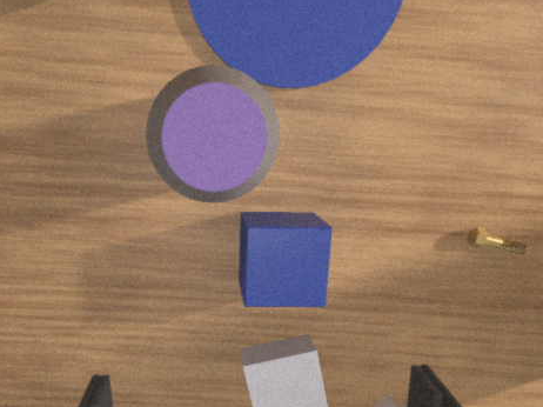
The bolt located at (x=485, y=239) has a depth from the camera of 9 inches.
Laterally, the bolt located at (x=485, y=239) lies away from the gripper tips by 5 inches to the right.
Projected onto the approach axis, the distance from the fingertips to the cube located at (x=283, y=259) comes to 3 inches.
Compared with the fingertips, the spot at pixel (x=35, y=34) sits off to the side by 4 inches to the left.
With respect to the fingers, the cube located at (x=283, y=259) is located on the right.
